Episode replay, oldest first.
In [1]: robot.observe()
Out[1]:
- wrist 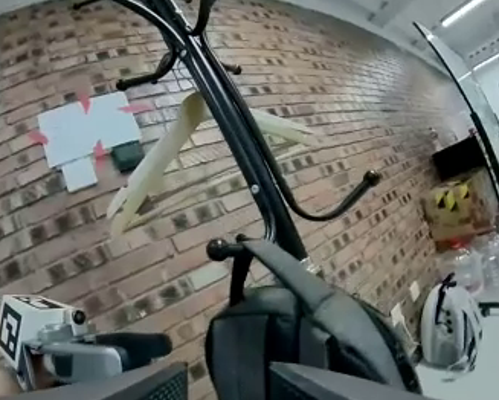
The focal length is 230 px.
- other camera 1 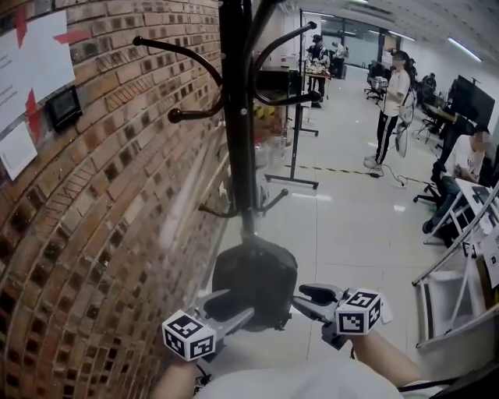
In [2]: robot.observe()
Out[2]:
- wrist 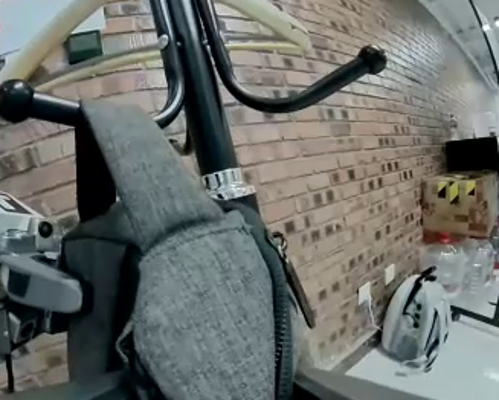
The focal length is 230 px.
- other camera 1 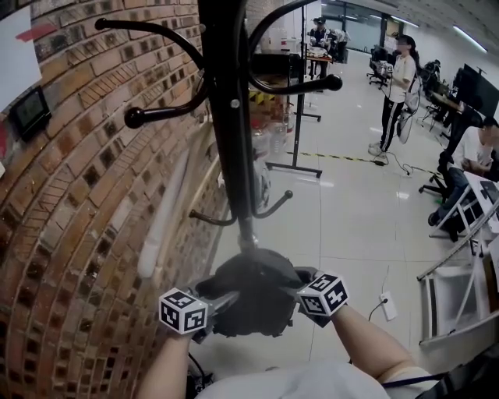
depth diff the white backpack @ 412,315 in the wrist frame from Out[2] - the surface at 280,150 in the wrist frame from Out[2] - 126 mm
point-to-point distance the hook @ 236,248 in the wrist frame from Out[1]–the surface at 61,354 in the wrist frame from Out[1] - 197 mm
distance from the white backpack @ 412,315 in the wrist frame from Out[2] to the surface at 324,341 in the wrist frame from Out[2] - 450 mm
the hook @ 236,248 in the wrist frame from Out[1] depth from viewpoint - 213 mm
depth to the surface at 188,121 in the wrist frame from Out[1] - 373 mm
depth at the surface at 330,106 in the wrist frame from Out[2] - 868 mm
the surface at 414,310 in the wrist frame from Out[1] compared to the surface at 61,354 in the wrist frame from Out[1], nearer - The surface at 61,354 in the wrist frame from Out[1]
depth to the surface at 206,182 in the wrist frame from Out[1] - 394 mm
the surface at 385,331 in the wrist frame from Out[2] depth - 977 mm
